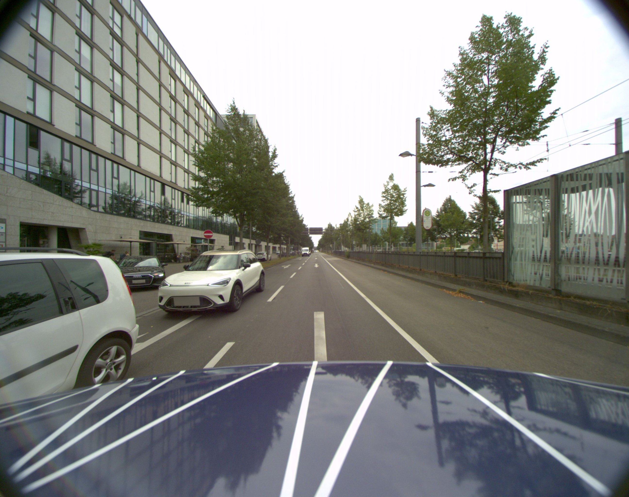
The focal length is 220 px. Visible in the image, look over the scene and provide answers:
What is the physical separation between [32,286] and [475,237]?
157 ft

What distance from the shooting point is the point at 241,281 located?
6213mm

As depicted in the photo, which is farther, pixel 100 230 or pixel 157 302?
pixel 100 230

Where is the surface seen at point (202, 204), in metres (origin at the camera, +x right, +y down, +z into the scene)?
(-9.24, -3.78, 18.07)

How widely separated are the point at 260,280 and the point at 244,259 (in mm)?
1367

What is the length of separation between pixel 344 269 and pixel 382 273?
14.2 feet

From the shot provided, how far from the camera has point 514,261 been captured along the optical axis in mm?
5990

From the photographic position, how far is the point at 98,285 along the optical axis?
2.65m

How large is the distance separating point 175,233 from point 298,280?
82.5 ft

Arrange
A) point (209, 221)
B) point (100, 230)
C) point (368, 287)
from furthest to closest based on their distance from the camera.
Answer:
point (209, 221) > point (100, 230) > point (368, 287)

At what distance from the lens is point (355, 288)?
947 centimetres

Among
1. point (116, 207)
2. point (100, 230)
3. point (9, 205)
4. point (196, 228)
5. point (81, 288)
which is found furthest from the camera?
point (196, 228)

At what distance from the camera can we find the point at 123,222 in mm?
21723

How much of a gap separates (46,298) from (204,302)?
298 centimetres

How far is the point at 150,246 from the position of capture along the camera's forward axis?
2555 cm

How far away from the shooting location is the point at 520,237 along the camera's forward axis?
5.80 m

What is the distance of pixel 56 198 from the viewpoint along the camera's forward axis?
1612cm

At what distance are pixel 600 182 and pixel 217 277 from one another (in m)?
9.25

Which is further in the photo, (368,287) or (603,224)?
(368,287)

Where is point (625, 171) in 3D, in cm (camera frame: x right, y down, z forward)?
(528, -135, 377)

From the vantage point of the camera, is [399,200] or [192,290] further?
[399,200]

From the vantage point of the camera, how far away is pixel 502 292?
6.13 m

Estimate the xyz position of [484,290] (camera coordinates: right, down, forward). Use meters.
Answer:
(5.15, 1.19, 6.72)
